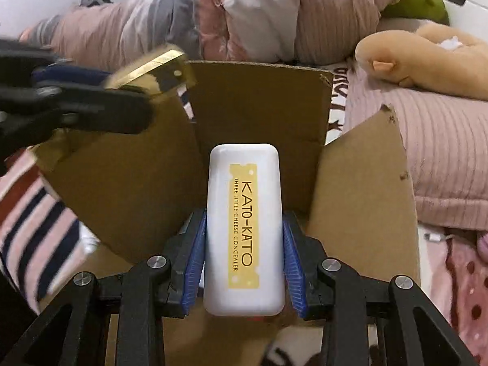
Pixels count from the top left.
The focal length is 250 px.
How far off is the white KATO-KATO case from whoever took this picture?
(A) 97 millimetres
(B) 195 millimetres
A
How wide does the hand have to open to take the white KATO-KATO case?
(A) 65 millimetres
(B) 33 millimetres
B
